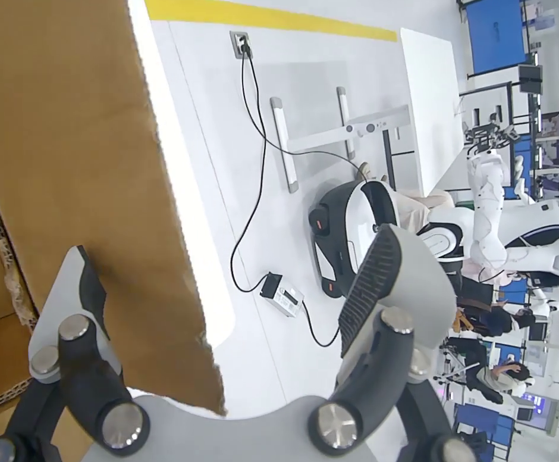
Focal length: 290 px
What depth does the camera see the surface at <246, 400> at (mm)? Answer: about 1215 mm
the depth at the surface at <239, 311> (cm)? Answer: about 118.6 cm
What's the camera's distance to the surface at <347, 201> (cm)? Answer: about 140.6 cm
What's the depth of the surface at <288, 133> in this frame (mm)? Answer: about 1423 mm
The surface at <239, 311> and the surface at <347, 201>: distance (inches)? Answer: about 27.8 in
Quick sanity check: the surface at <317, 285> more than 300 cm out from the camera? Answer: no
